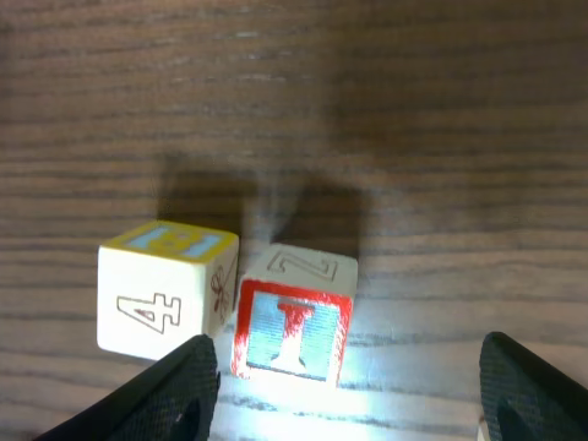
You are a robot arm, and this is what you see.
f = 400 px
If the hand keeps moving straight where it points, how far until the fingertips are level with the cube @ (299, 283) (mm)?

16

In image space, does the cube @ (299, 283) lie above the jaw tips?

yes

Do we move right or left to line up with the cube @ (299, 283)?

left

